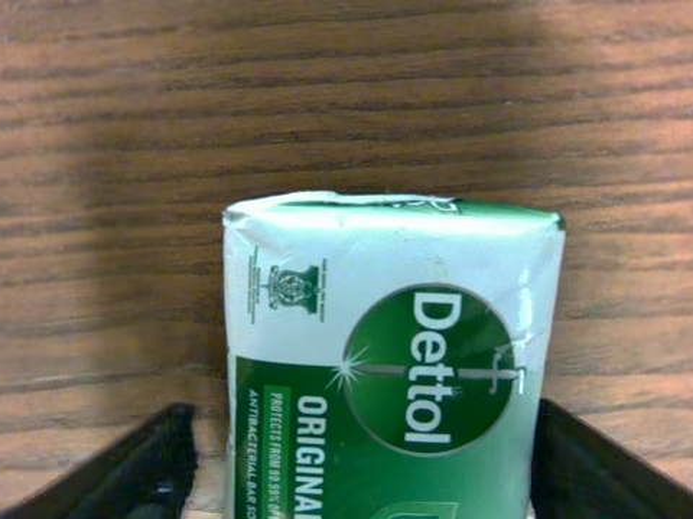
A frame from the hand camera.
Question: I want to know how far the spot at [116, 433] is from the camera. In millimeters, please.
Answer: 103 millimeters.

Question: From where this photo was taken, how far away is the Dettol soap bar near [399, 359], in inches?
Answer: 2.8 inches.

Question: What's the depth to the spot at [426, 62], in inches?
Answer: 3.7 inches.

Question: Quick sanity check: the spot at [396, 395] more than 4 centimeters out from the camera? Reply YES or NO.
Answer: YES.

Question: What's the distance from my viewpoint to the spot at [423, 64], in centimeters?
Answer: 9.5 centimeters.

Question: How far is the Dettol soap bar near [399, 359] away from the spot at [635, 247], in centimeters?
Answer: 6.4 centimeters.

